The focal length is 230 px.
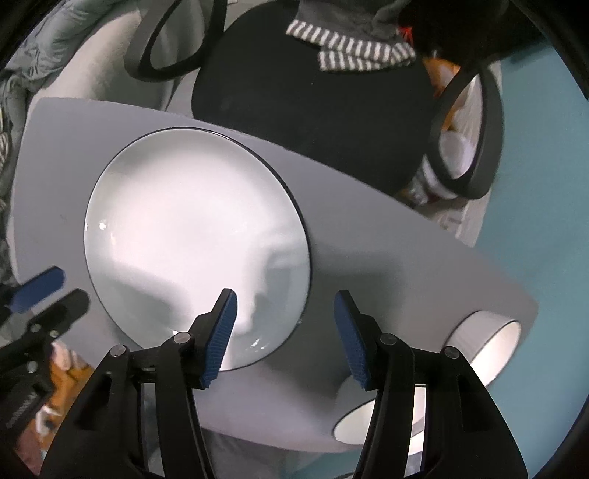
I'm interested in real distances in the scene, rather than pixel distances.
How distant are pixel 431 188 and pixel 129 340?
29.40 inches

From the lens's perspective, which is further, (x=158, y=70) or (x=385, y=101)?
(x=385, y=101)

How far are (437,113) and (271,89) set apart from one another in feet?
1.09

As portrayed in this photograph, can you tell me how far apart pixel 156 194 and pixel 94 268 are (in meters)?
0.08

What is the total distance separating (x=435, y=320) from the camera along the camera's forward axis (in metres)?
0.20

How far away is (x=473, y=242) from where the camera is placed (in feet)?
1.52

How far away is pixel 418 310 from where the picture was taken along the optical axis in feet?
0.63

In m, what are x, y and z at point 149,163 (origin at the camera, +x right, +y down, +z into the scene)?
(-0.089, -0.049, 0.123)

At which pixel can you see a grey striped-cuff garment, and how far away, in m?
(350, 51), 0.303 m

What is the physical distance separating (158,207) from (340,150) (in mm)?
324

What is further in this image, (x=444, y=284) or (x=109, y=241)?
(x=444, y=284)

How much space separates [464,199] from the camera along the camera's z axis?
0.53m

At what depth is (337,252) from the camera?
178mm

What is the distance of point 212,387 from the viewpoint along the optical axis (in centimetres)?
21.4

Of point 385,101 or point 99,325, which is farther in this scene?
point 385,101

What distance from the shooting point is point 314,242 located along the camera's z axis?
176mm

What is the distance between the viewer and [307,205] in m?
0.17

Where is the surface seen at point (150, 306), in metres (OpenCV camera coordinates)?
(-0.112, 0.056, 0.159)
